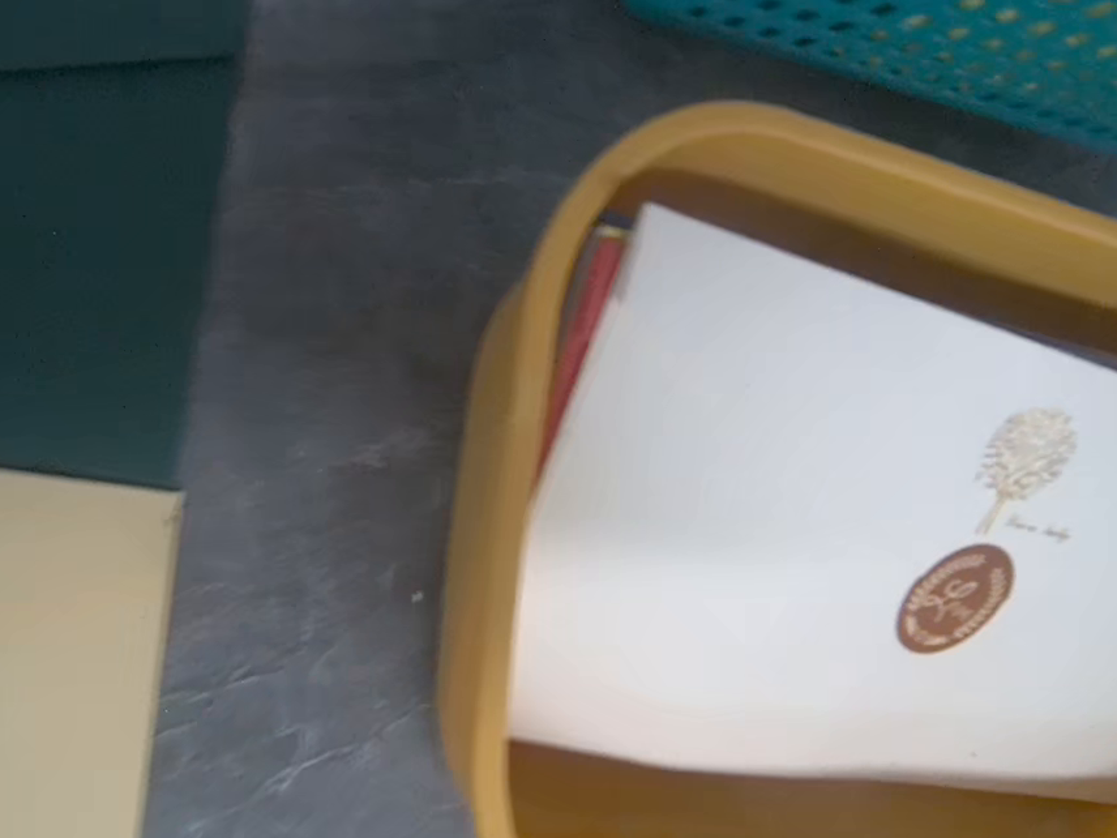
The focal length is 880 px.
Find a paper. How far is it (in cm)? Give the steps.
Location: (901, 546)
Endpoints: (866, 775), (1021, 337)
Size in the image = √((1021 - 866)² + (775 - 337)²) = 465 px
Physical size ≈ 10.6 cm
Depth = focal length × physical size / size in the image = 880 × 10.6 / 465 = 20.1 cm
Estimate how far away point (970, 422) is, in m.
0.184
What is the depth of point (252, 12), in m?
0.201
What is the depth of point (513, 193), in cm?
22.0
